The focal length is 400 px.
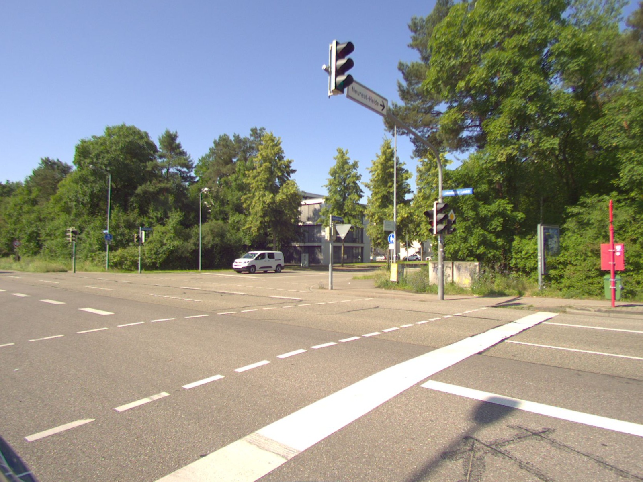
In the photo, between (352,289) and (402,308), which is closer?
(402,308)

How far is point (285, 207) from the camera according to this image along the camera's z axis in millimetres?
37542

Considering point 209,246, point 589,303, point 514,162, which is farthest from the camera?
point 209,246

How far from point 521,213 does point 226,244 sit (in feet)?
91.1

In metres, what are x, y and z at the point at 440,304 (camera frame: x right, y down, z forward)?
(3.78, 1.98, 12.92)

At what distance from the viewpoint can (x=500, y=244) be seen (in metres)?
18.7

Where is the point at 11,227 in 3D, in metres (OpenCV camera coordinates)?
(-43.90, -1.79, 55.32)

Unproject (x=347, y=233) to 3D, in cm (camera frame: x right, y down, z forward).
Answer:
(122, -36, 1934)

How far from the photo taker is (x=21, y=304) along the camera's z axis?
1080 centimetres

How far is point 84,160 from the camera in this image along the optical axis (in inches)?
1640

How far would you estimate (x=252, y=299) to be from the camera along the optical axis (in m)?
13.4

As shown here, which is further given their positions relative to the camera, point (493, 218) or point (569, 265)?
point (493, 218)

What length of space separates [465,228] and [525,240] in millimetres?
2754

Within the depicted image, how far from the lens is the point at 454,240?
2037 cm

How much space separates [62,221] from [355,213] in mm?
32304

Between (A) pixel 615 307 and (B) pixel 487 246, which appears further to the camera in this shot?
(B) pixel 487 246

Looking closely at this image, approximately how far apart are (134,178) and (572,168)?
39.6 meters

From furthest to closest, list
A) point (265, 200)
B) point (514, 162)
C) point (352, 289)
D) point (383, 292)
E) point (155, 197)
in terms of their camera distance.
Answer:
point (155, 197)
point (265, 200)
point (514, 162)
point (352, 289)
point (383, 292)

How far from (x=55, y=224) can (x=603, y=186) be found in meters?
49.2

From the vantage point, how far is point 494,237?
1886 centimetres

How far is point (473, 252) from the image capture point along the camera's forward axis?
62.8 feet

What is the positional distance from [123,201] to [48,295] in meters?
34.4

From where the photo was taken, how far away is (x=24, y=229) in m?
50.1
